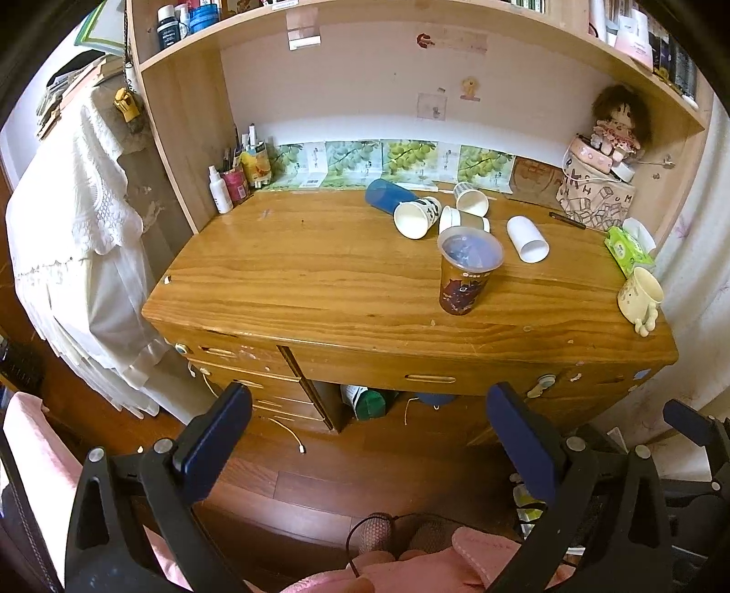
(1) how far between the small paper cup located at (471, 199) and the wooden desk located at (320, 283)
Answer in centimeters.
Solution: 35.8
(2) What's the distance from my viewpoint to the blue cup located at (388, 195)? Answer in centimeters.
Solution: 54.2
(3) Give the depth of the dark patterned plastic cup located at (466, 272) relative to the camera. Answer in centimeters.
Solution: 32.2
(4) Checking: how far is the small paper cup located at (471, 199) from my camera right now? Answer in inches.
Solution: 20.9
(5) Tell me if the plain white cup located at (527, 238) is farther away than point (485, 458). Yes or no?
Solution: no
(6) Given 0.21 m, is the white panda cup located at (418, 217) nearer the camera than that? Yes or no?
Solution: no
